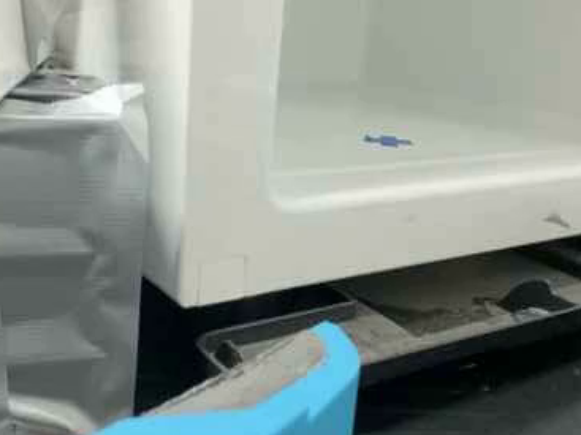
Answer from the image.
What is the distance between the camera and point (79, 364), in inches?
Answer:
8
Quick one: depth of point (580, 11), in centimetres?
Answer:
42
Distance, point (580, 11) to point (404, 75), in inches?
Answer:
5
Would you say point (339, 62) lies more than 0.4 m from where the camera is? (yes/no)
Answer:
yes
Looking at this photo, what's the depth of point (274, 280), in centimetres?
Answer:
25
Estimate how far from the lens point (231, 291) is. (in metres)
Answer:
0.24
